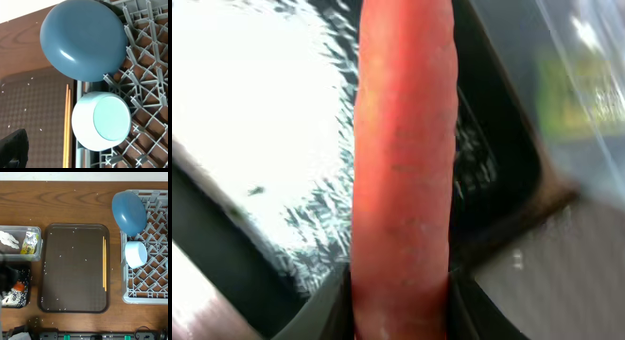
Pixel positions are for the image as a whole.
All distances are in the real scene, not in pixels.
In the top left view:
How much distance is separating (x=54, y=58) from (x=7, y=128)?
1.036 feet

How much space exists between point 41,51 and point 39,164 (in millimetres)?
335

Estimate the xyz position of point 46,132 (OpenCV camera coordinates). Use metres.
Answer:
(-0.097, 0.127, 0.474)

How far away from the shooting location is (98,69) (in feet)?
1.12

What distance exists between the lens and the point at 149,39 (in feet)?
1.35

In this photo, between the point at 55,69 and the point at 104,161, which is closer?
the point at 104,161

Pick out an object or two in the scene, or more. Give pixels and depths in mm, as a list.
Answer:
- blue plate (83, 39): 340 mm
- wooden chopsticks (66, 128): 447 mm

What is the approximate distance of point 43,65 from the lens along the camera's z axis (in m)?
0.56

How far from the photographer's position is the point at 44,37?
347 millimetres

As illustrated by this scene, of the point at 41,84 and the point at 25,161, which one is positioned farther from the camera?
the point at 41,84

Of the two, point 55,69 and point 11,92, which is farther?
point 11,92

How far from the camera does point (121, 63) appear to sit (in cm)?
37.6

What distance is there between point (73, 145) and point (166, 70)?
282mm

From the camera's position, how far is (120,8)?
43.8cm

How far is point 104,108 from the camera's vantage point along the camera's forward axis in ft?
1.02

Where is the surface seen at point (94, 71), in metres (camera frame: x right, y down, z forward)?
(0.022, -0.025, 0.343)

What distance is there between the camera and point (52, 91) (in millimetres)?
506

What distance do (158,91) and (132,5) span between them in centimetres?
23.8
